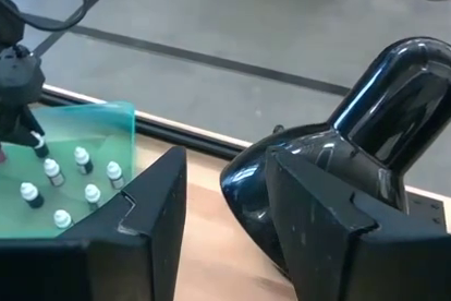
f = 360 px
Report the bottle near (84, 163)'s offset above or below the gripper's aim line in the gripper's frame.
Down by 193 mm
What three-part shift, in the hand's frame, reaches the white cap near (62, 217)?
Left by 173 mm, down by 214 mm, forward by 246 mm
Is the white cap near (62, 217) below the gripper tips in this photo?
Yes
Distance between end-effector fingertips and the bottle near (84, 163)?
424 mm
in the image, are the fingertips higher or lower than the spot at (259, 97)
Lower
